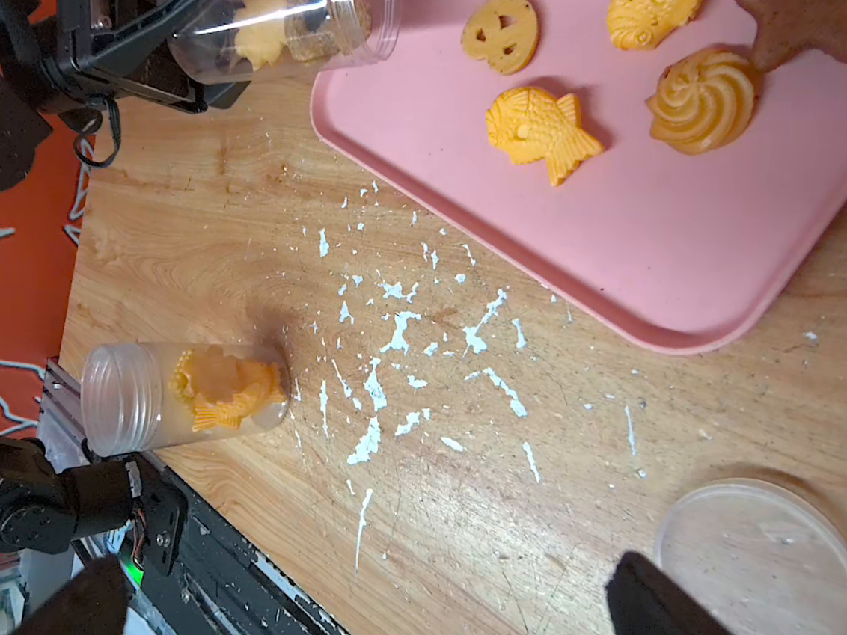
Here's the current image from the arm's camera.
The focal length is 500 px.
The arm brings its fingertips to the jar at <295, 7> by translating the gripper 4.2 centimeters to the left, 9.6 centimeters up and 24.0 centimeters forward.
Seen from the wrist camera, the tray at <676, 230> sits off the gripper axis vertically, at 1.2 centimeters up.
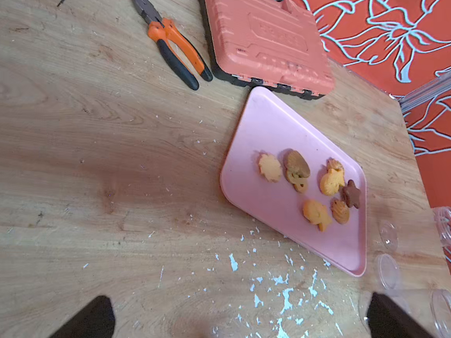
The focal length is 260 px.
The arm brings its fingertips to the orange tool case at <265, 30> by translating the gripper 4.7 centimeters to the right, 7.0 centimeters up and 43.9 centimeters forward.
